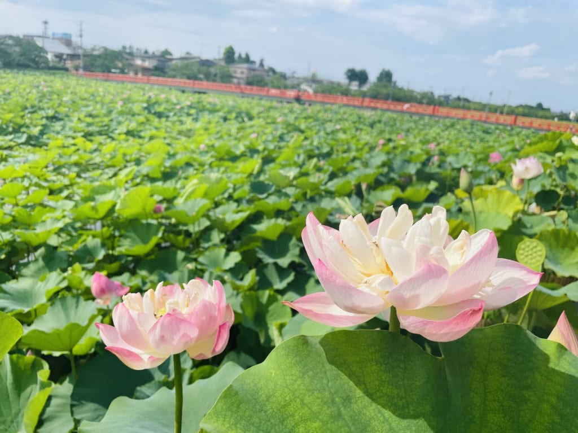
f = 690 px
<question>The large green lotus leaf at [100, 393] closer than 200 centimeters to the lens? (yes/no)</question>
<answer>yes</answer>
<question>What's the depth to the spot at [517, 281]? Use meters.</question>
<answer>0.750 meters</answer>
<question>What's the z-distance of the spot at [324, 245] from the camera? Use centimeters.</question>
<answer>75.1 centimeters</answer>
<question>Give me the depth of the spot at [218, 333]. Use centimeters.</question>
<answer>83.8 centimeters</answer>
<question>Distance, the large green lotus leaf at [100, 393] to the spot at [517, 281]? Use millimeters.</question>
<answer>768 millimeters</answer>
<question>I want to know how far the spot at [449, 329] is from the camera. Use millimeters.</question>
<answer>721 millimeters</answer>
